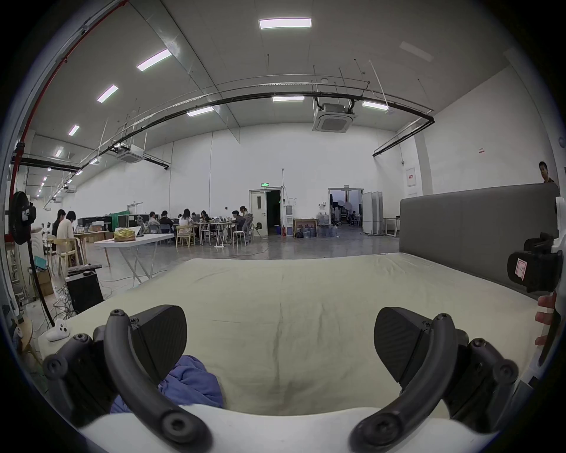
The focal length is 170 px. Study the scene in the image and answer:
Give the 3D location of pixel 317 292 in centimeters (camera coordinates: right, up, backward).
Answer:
(16.5, -30.7, -74.4)

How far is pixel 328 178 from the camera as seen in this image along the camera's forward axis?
7.287m

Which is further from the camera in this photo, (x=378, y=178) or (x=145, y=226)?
(x=378, y=178)

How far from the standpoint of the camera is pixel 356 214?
8178 mm

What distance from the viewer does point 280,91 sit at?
454.1 centimetres

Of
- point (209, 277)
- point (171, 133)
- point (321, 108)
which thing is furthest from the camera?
point (171, 133)

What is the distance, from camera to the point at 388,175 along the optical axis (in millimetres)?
7154

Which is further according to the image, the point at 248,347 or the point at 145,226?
the point at 145,226

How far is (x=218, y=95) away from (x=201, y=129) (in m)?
3.013

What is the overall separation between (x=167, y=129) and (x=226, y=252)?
6858 mm

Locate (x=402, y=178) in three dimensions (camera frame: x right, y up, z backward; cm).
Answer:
(627.5, 254.3, -711.7)

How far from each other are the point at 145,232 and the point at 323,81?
838.7cm

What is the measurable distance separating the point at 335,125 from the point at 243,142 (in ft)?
16.088

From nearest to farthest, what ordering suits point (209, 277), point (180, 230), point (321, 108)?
point (209, 277) → point (321, 108) → point (180, 230)

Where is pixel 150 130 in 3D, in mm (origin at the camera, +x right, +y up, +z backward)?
(-6329, 4600, -5419)

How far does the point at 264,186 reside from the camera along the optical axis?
7.349 metres

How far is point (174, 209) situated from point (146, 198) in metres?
2.321

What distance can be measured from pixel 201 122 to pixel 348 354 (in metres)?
8.720

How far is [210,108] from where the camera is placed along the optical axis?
5.034m

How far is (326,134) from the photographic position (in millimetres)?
7111

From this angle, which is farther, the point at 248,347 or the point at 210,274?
the point at 210,274

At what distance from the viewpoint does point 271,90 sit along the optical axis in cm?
450.4

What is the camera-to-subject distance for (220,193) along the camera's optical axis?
7.404 m
